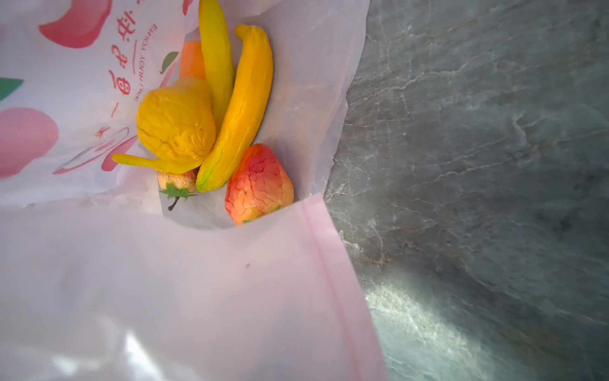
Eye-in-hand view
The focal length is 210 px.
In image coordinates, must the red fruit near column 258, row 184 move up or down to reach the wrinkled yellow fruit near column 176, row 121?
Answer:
Up
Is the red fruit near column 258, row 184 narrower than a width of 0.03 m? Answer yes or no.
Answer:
No
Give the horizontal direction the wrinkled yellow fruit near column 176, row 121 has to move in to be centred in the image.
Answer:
Right
